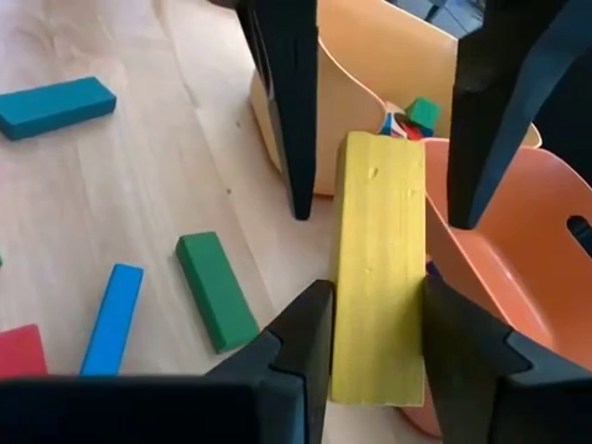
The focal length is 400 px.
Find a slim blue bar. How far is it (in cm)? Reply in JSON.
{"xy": [114, 322], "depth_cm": 18.7}
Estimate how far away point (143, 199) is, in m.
0.262
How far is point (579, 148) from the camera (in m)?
1.166
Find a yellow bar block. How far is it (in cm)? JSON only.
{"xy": [379, 241], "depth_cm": 10.6}
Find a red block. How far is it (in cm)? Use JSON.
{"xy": [4, 355], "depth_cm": 15.8}
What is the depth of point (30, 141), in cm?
24.4
